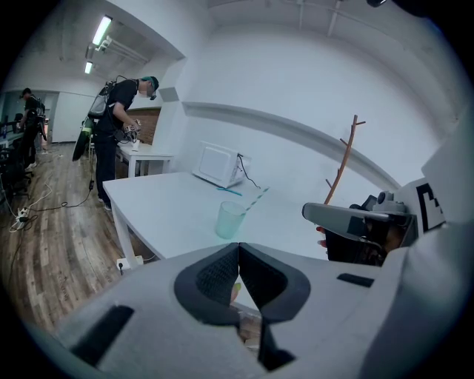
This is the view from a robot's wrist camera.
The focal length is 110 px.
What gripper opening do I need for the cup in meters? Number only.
0.065
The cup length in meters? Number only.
0.115
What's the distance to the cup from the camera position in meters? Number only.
0.287
